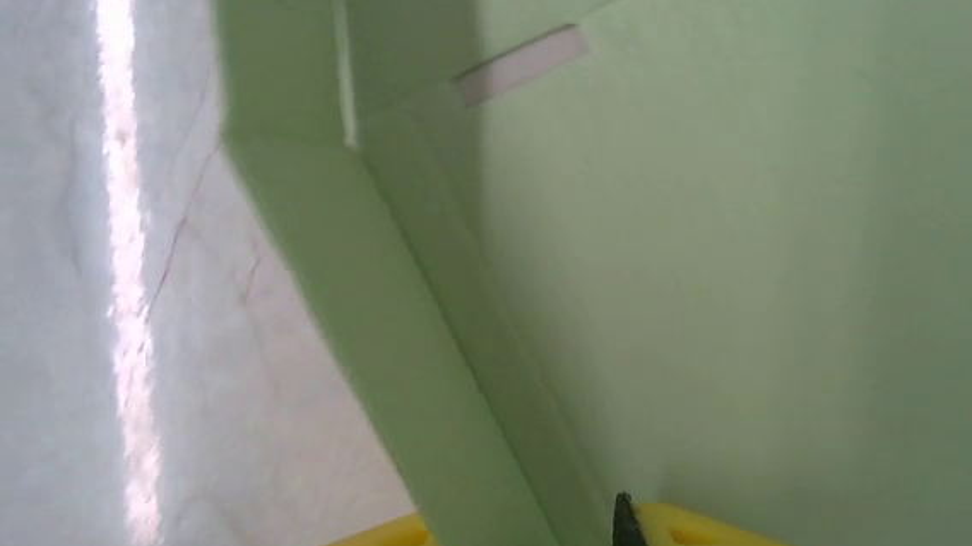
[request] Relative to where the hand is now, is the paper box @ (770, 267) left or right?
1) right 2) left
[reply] 1
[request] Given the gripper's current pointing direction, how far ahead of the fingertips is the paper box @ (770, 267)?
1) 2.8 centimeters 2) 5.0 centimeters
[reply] 1
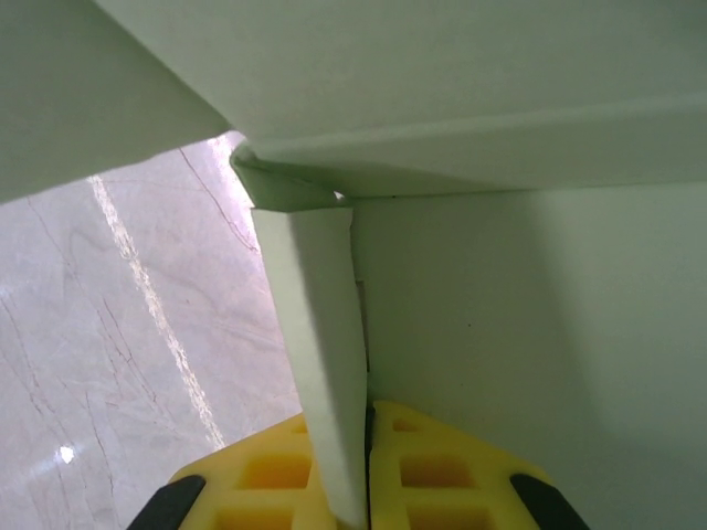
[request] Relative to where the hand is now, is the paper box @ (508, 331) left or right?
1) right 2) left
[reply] 1
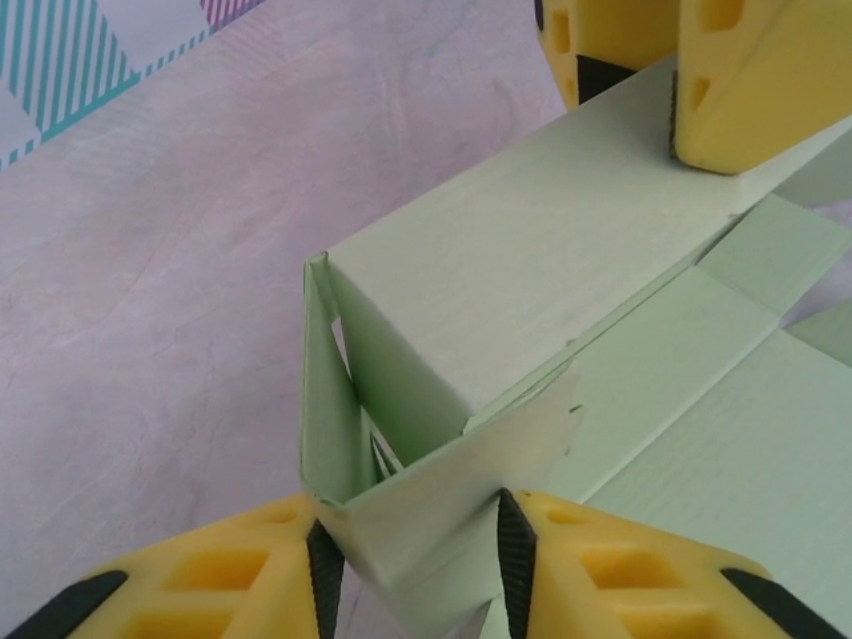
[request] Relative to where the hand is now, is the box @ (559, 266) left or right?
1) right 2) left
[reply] 1
